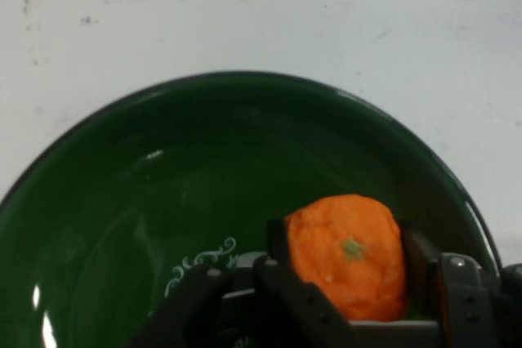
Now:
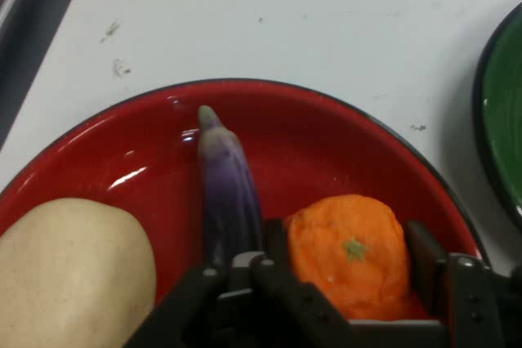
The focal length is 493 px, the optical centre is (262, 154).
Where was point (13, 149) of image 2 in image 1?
out of view
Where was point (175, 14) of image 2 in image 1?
out of view
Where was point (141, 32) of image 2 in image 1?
out of view
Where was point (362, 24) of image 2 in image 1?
out of view
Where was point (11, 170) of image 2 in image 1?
out of view
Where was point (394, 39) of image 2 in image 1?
out of view
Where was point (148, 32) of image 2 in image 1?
out of view
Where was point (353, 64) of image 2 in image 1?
out of view
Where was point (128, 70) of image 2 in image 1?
out of view
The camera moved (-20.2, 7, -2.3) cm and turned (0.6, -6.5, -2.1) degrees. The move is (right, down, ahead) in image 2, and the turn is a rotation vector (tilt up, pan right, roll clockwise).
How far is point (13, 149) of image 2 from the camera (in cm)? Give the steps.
Same point in image 1: out of view, so can't triangulate
Depth by eye ≈ 30.3 cm
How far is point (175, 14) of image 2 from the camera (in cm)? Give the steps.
Same point in image 1: out of view, so can't triangulate
Depth by eye ≈ 34.0 cm
